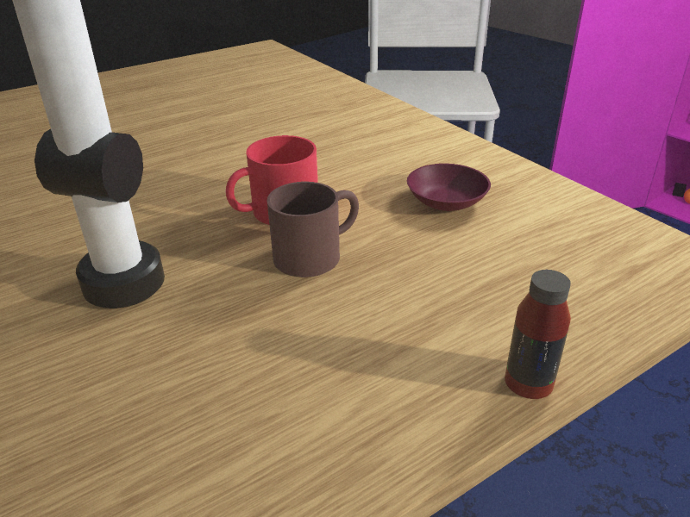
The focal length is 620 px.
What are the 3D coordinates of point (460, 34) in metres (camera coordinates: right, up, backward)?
(0.409, 0.798, -2.189)

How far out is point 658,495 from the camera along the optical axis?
133.7 centimetres

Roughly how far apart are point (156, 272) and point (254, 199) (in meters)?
0.173

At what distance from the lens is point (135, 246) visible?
25.43 inches

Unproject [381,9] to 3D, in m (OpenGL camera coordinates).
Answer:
(0.128, 0.873, -2.155)

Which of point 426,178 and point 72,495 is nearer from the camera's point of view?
point 72,495

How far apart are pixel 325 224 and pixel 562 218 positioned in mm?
321

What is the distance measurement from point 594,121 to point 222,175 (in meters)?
1.580

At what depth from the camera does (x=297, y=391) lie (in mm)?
547

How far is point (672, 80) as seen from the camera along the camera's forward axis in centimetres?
205.4

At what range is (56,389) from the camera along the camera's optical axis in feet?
1.821

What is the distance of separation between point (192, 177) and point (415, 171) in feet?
1.050

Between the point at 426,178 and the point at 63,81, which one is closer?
the point at 63,81

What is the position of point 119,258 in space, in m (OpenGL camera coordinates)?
(-0.232, 0.000, -0.633)

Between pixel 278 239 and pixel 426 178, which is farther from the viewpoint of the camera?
pixel 426 178

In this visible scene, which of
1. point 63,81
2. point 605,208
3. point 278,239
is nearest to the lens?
point 63,81

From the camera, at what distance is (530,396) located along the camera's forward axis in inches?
21.05

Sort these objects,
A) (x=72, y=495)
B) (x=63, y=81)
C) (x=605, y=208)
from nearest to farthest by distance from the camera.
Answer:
(x=72, y=495) < (x=63, y=81) < (x=605, y=208)

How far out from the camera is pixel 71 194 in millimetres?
591

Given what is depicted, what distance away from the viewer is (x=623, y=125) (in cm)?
210.1

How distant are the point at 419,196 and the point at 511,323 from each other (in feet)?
0.747

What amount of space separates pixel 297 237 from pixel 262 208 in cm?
13.1

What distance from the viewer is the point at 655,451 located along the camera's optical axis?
56.40 inches
